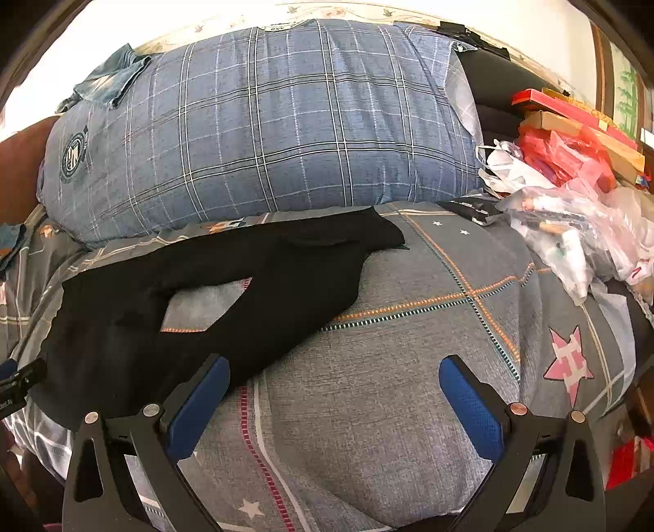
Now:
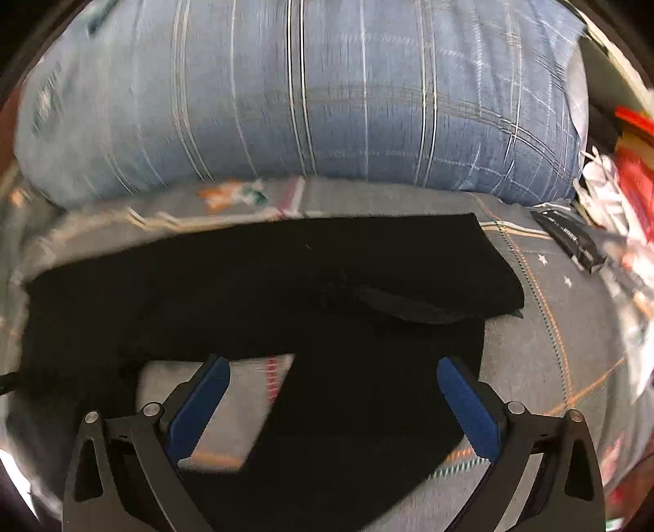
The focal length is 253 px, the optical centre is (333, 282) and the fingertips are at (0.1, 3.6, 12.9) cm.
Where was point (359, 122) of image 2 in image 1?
[299, 171]
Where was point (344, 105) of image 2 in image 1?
[288, 161]
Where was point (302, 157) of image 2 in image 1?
[267, 200]
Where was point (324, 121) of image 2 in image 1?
[277, 174]
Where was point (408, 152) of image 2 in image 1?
[334, 184]
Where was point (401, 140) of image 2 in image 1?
[328, 178]
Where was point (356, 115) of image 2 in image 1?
[296, 167]
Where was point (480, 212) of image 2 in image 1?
[387, 208]
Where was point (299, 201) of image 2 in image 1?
[265, 219]
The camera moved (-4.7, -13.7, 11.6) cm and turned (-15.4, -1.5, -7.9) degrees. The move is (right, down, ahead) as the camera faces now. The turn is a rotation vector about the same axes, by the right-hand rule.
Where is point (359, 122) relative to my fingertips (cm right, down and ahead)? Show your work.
Match in image 1: (299, 171)
Lens distortion: too large to triangulate
Estimated depth ≈ 25.6 cm
Right of the camera ≈ 3.1 cm
Down from the camera ≈ -19.0 cm
From the fingertips = (right, down, depth) - fingertips = (3.1, -19.0, 25.6) - (0.1, 3.6, 12.9) = (3.0, -22.6, 12.7) cm
Between the fingers? no
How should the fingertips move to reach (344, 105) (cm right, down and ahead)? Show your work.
Match in image 1: (288, 161)
Lens distortion: too large to triangulate
Estimated depth ≈ 24.2 cm
Right of the camera ≈ 1.3 cm
Down from the camera ≈ -20.5 cm
From the fingertips = (right, down, depth) - fingertips = (1.3, -20.5, 24.2) - (0.1, 3.6, 12.9) = (1.2, -24.1, 11.3) cm
Between the fingers? no
